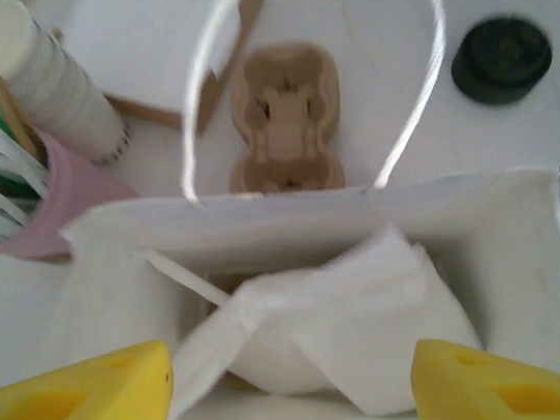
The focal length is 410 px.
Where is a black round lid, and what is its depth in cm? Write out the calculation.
Position in the image: (503, 59)
Edge pixels: (470, 31), (531, 88)
Size in pixels = sqrt((531 - 470)^2 + (88 - 31)^2) = 83 px
Real size: about 8.5 cm
Distance from the camera = focal length * real size / size in pixels = 410 * 8.5 / 83 = 42.0 cm
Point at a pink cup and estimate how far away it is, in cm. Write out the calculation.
Position in the image: (79, 186)
Edge pixels: (44, 258), (90, 163)
Size in pixels = sqrt((90 - 44)^2 + (258 - 163)^2) = 106 px
Real size: about 9.3 cm
Distance from the camera = focal length * real size / size in pixels = 410 * 9.3 / 106 = 36.0 cm
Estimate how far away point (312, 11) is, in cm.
50.3
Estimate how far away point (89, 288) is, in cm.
19.8
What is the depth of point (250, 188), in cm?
38.7
